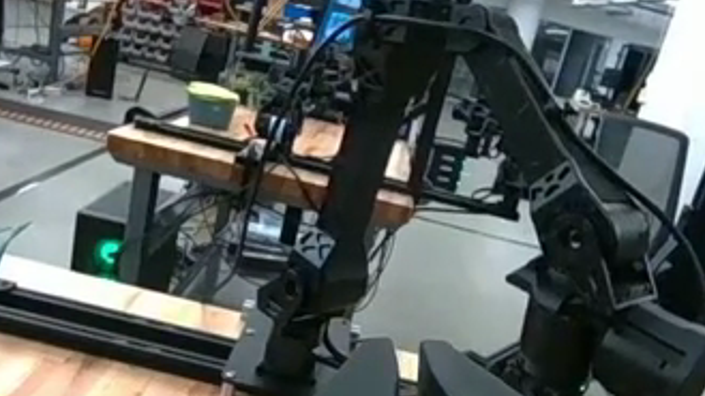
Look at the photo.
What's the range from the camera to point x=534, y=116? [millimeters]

~570 millimeters

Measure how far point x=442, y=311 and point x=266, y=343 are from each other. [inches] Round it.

~102 inches

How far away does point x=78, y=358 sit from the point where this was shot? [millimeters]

~708 millimeters

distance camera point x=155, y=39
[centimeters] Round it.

~520 centimeters

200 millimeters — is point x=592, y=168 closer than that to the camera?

no

